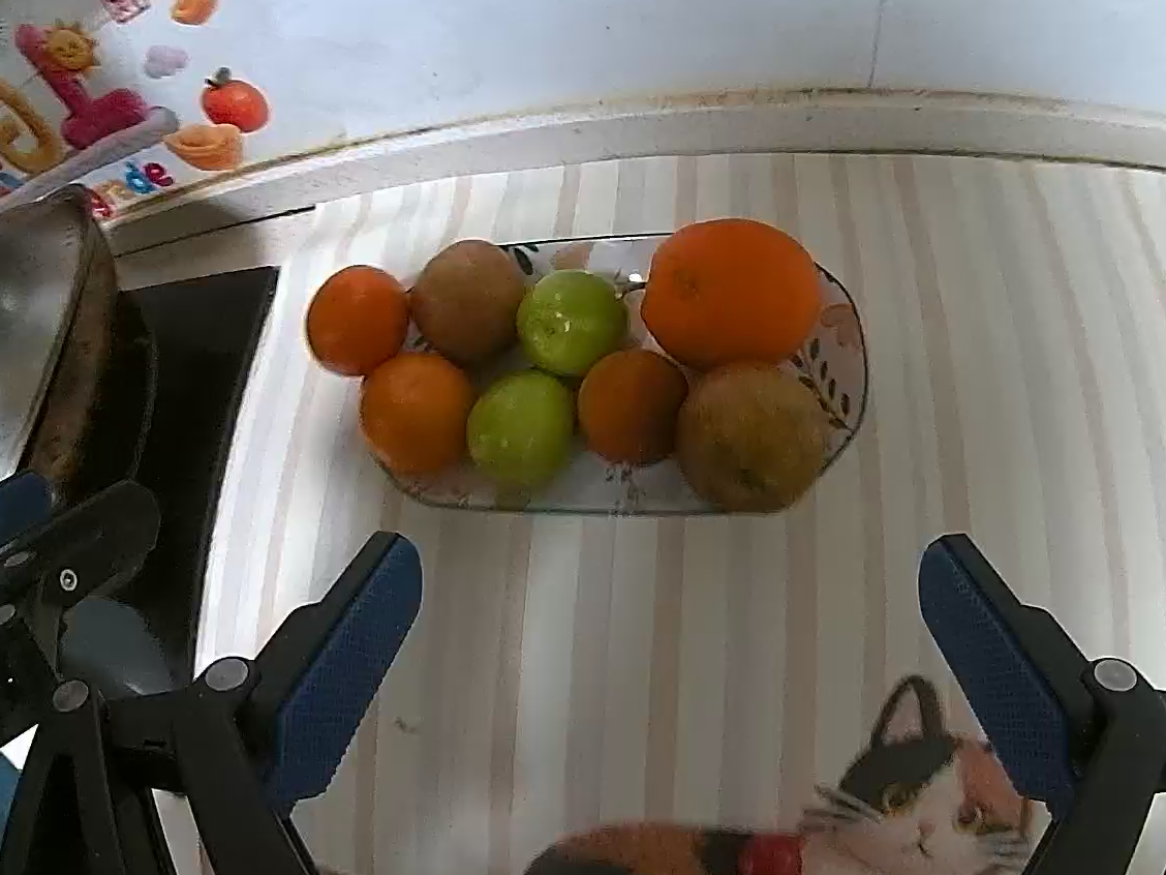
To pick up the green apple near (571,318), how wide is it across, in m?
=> 0.053
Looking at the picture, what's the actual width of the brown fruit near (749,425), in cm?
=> 6.1
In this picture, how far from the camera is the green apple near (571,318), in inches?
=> 11.8
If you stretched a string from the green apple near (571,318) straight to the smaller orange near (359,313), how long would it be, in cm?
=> 11.3
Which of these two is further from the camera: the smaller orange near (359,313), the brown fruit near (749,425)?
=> smaller orange
